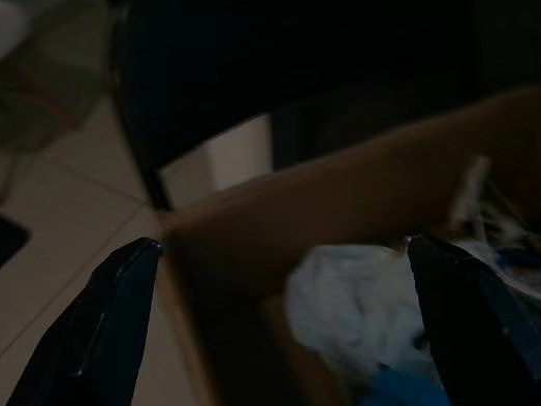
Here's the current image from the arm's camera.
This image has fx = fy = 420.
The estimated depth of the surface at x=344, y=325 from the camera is 37.1 cm.
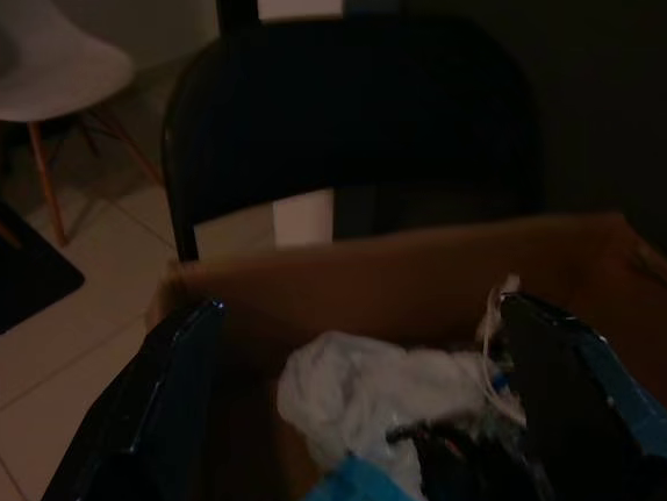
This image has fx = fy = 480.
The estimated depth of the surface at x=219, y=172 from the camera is 48.1 cm.
